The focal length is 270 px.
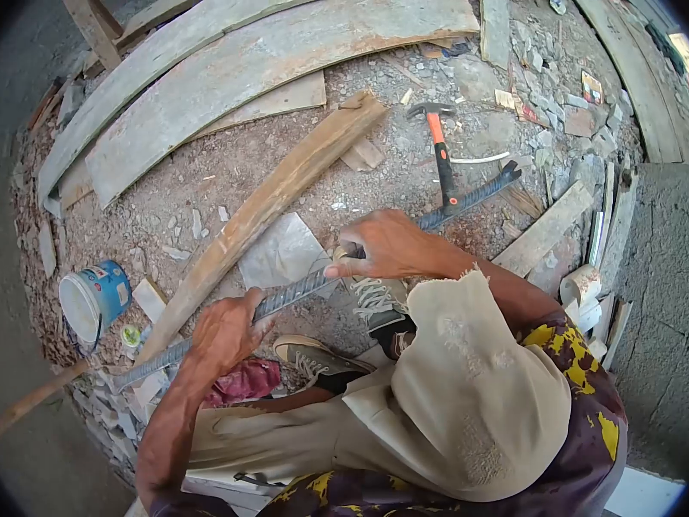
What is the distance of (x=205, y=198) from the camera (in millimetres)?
527

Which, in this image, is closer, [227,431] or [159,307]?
[227,431]

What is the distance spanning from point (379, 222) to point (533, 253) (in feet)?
1.312

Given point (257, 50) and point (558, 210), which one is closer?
point (257, 50)

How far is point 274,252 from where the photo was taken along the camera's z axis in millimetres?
547

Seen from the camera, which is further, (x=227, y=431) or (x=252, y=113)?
(x=252, y=113)

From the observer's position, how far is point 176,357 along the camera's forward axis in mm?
317

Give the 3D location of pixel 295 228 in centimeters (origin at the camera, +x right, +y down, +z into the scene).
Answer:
(-9.7, -5.9, 52.4)

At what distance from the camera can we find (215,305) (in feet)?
1.023

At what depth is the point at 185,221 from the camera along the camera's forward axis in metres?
0.555

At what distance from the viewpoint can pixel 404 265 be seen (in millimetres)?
311

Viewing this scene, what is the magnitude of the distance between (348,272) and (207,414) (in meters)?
0.339

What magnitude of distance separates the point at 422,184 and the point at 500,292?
27.4 cm

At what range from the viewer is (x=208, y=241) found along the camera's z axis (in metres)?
0.557

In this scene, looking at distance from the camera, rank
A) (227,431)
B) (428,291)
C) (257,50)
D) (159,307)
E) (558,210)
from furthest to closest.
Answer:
(159,307), (558,210), (257,50), (227,431), (428,291)

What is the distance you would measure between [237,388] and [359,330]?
1.206 ft

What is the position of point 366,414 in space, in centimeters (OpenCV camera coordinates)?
(2.0, 14.7, 21.8)

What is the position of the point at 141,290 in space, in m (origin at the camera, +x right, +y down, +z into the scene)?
(-0.562, 0.086, 0.571)

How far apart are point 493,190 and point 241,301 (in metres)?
0.417

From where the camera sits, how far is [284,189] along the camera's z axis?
1.411 feet

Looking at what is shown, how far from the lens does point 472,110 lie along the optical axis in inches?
17.88

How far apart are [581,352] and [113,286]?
0.927 m

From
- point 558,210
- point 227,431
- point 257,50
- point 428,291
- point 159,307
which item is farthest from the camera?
point 159,307
